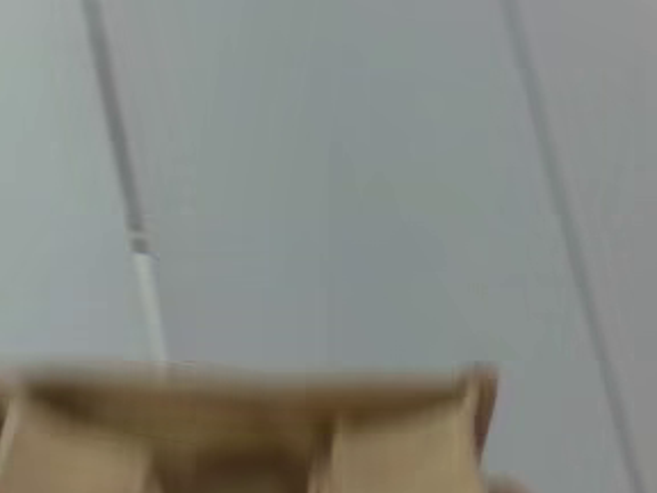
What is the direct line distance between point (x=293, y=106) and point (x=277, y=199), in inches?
Approximately 2.2 in

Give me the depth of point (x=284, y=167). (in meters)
Approximately 0.774 m

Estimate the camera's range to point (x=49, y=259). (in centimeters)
Approximately 79.9 cm

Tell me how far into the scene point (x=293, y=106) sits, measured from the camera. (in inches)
Approximately 30.7 in

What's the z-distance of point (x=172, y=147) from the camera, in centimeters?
Approximately 78.8 cm

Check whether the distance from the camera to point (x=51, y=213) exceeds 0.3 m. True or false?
True

